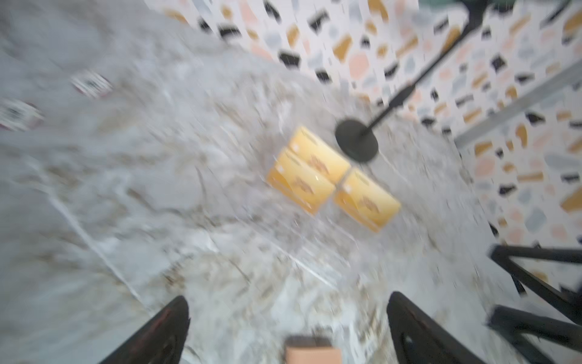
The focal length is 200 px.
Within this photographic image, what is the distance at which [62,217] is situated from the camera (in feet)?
0.748

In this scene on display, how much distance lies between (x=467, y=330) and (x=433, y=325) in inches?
18.85

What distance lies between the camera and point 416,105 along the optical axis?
624mm

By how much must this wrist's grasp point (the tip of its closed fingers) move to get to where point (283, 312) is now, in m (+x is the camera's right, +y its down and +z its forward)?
(-0.004, 0.103, 0.184)

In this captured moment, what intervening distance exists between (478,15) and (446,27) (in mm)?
242

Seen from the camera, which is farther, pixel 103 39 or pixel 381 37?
pixel 381 37

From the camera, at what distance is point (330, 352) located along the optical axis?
276 millimetres

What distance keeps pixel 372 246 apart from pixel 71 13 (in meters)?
0.624

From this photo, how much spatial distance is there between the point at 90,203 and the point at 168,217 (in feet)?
0.273

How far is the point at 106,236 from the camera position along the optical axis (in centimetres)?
23.6

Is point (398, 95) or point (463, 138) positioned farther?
point (463, 138)

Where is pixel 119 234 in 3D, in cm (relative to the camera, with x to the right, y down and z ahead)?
(-19.9, 4.7, 24.2)

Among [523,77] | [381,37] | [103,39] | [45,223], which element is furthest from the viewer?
[523,77]

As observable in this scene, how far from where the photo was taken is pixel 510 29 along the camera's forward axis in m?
0.460

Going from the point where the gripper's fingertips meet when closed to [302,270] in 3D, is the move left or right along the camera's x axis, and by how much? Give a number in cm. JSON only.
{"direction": "right", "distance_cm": 2.3}

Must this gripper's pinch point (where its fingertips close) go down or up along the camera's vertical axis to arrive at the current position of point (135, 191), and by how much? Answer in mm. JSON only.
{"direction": "up", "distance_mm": 50}

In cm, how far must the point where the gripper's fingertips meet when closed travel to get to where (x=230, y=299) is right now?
19.6

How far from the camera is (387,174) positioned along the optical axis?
1.581ft

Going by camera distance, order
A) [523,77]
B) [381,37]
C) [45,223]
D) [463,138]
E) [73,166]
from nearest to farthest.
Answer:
[45,223]
[73,166]
[381,37]
[523,77]
[463,138]

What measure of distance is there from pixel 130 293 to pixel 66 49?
348 millimetres

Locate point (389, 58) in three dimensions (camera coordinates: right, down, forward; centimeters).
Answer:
(25.5, -31.0, 51.0)

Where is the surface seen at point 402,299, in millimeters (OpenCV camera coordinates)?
(50, 44, 88)

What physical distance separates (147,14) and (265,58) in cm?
23.3

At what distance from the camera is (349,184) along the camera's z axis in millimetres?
288

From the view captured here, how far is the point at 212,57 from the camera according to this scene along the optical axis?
1.350 ft

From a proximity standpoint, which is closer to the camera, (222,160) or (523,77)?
(222,160)

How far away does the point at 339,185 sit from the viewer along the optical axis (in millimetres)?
365
